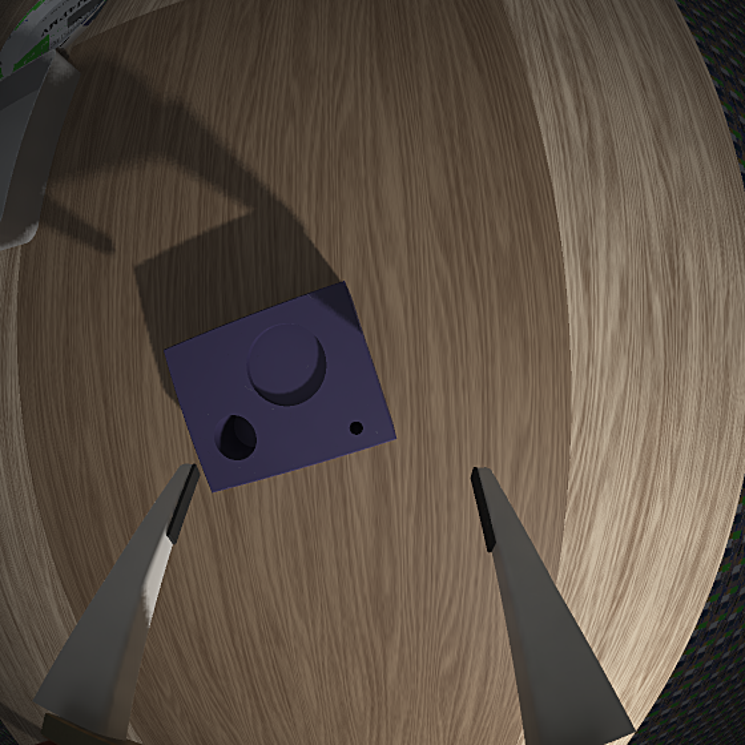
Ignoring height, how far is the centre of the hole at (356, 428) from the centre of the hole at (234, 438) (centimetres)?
Approximately 4.7 centimetres.
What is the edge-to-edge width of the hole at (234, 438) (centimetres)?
Approximately 1.8 centimetres.
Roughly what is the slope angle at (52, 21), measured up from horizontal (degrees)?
Approximately 0°.
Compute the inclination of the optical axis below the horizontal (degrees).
Approximately 87°.
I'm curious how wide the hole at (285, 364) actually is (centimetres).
Approximately 3.1 centimetres.
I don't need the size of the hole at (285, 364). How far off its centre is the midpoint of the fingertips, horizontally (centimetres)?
Approximately 3.6 centimetres.
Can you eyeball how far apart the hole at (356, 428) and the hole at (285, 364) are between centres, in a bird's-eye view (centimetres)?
Approximately 3.5 centimetres.
